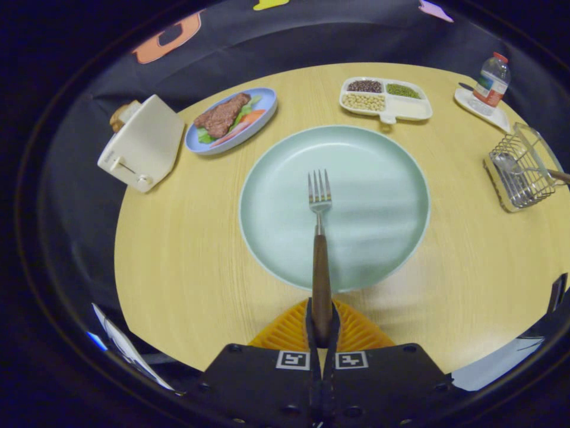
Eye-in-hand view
Let me know whether the wooden-handled metal fork at (320, 238) is farther from the camera than 0.072 meters.
Yes.
How far into the scene is the white divided tray at (417, 110), counting from the camera? (in meters) Digits only.
0.217
Where along the depth axis is point (231, 179), counting from the camera? (in meters) Digits only.
0.281
Please tell me the depth of point (233, 331) as seen from the camera. (in meters) Digits only.
0.188
Is point (303, 109) further away from the camera than point (363, 165)?
Yes.
From the camera, how far is point (412, 271)? (in meters) Digits only.
0.153
